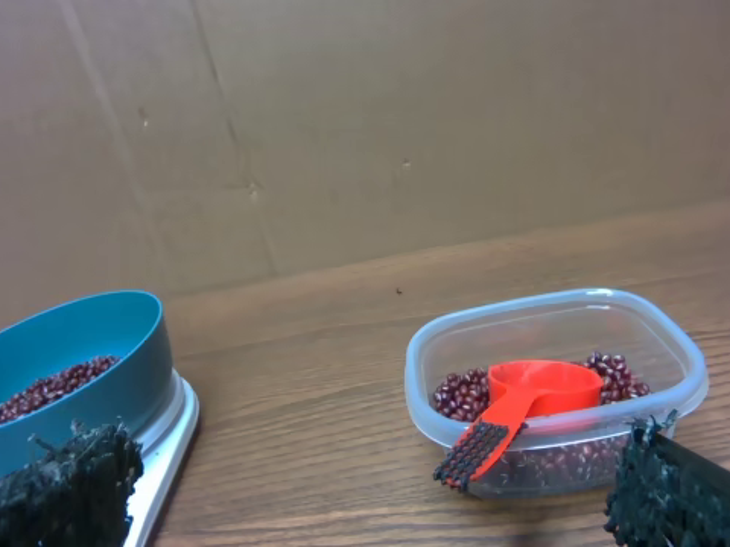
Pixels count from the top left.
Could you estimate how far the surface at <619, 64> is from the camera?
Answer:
53.3 centimetres
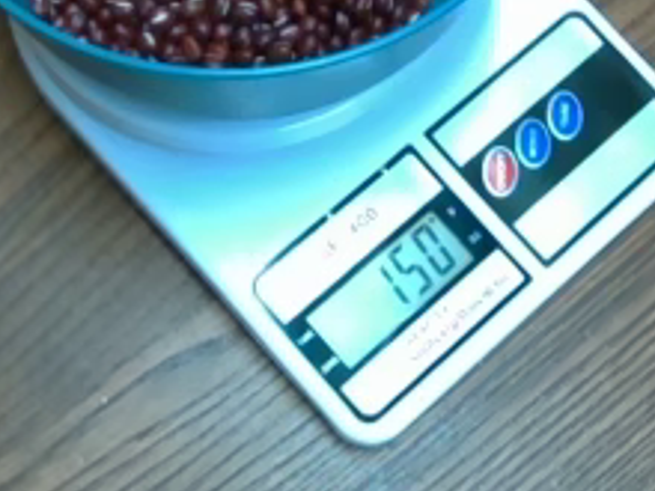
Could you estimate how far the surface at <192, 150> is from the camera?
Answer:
28.6 centimetres
